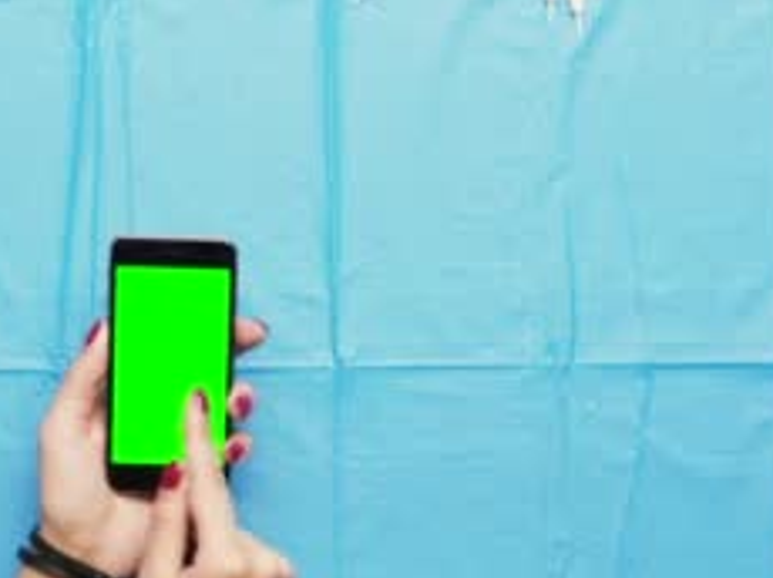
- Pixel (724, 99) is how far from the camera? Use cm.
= 138.6
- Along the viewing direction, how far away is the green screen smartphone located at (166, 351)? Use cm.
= 132.4
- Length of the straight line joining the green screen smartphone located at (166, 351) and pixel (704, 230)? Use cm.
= 32.9
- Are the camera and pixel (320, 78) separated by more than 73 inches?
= nope
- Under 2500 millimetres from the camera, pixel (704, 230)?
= yep
